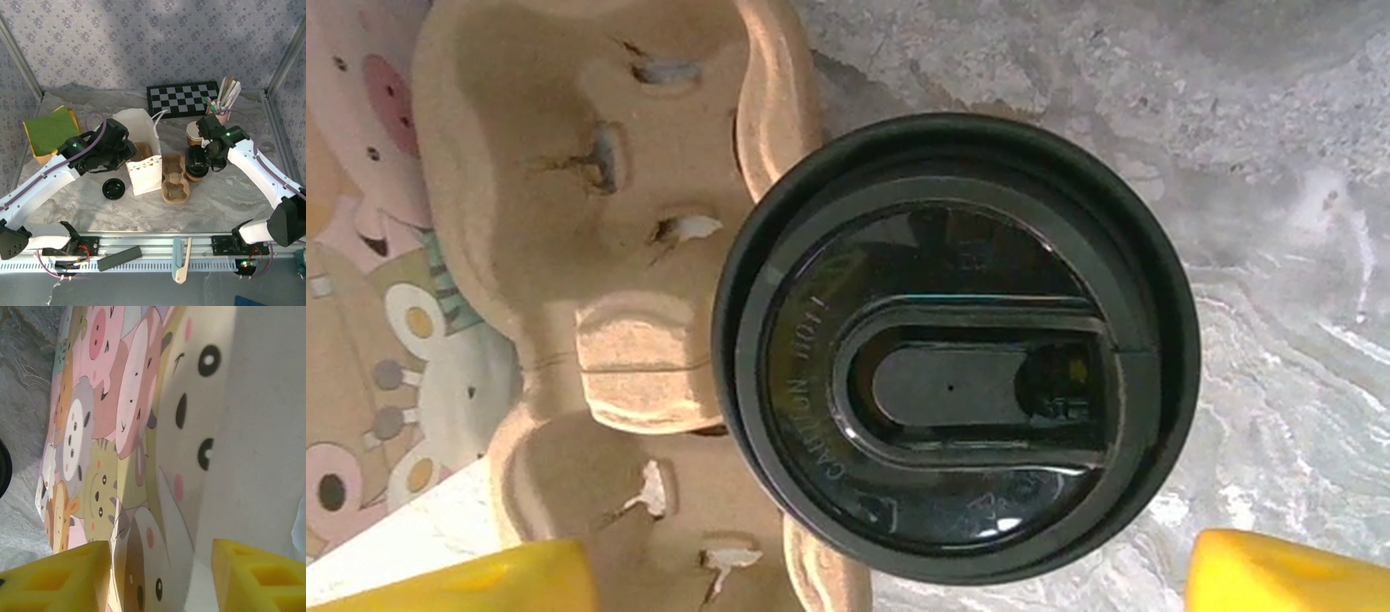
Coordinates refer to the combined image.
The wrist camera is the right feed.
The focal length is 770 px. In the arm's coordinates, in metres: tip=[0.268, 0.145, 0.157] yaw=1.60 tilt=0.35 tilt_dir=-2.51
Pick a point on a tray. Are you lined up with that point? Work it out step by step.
Tray: pixel (615, 200)
Going straight down, the gripper lands at: (935, 455)
Offset right in the picture ≈ -0.114 m
Offset up in the picture ≈ 0.038 m
Picture right, in the arm's axes = (cos(yaw), sin(yaw)) = (cos(1.60), sin(1.60)) = (-0.029, 1.000)
Picture up, in the arm's axes = (-sin(yaw), cos(yaw)) = (-1.000, -0.029)
Move = offset right · picture right + offset up · picture up = -0.114 · (-0.029, 1.000) + 0.038 · (-1.000, -0.029) = (-0.035, -0.115) m
Target = tip + move = (0.268, 0.145) + (-0.035, -0.115) = (0.233, 0.030) m
Length of the move = √((-0.035)² + (-0.115)²) = 0.120 m
Lined up (within 0.02 m)? 0.120 ≥ 0.02, so no
